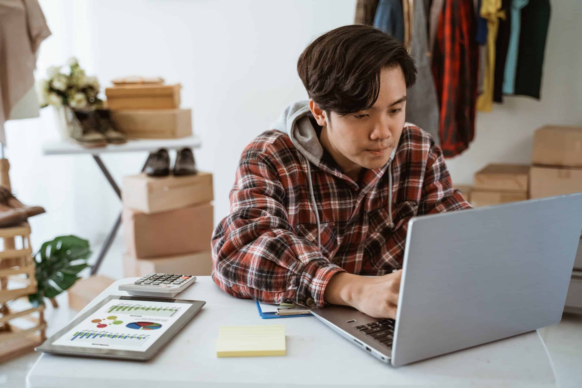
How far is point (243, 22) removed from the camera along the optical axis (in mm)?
3434

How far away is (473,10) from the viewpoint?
2.58 metres

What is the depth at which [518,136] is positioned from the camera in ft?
10.0

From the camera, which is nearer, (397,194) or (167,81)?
(397,194)

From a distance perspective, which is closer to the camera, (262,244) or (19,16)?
(262,244)

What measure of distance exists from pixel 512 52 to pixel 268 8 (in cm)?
152

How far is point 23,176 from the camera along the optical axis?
3.12m

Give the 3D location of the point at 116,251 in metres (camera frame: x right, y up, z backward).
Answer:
(-1.12, -0.37, -3.47)

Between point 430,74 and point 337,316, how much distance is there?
1754 millimetres

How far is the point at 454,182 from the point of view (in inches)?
127

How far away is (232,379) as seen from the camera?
69cm

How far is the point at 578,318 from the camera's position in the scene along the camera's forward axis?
7.50 ft

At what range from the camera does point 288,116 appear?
1.26m

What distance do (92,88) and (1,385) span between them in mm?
1411

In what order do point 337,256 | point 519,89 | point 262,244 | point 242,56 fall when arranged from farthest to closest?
point 242,56
point 519,89
point 337,256
point 262,244

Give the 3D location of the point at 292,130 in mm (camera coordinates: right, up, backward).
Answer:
(3, 143, -1224)

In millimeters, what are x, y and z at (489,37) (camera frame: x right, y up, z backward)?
(960, 755, -2619)

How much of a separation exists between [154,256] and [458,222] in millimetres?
2047

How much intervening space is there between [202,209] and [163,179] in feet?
0.83

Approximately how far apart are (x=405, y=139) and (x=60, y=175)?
2.64 m

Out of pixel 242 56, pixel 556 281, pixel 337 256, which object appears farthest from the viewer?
pixel 242 56

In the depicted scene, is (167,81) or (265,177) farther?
(167,81)

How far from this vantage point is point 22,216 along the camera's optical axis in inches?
74.1
